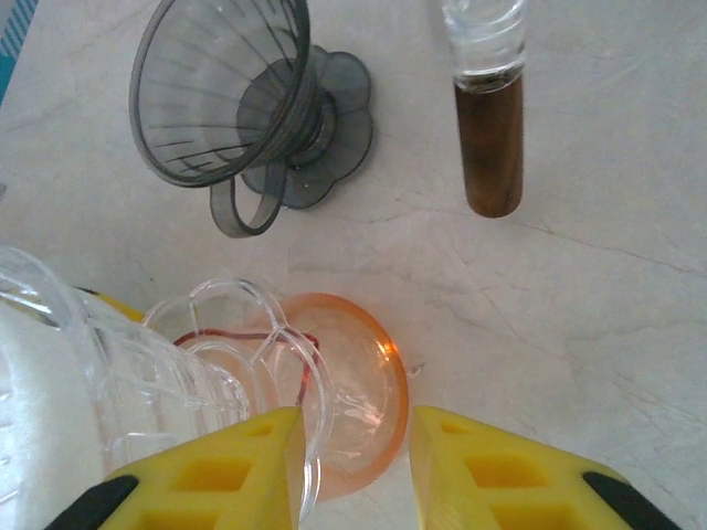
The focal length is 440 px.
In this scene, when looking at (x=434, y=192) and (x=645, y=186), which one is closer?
(x=645, y=186)

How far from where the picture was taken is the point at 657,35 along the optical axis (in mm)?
180

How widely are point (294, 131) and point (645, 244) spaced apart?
157 millimetres

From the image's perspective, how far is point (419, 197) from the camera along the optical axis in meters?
0.225

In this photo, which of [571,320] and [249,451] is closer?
[249,451]

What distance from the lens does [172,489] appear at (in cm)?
6.2

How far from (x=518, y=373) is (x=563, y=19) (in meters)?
0.164

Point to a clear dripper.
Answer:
[210,353]

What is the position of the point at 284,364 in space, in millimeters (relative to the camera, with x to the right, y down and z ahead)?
(-38, 58, 258)

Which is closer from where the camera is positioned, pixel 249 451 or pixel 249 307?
pixel 249 451

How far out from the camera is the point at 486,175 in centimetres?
15.3

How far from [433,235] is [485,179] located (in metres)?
0.067

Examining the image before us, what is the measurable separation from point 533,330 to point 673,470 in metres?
0.072

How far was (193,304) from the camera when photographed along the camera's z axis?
0.964ft

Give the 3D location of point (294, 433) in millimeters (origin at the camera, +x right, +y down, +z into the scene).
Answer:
(-10, 31, 81)

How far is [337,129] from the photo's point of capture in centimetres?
24.0

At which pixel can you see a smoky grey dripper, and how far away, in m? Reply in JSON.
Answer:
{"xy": [221, 94], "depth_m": 0.237}

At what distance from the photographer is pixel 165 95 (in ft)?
0.724

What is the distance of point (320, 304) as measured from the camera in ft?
0.815
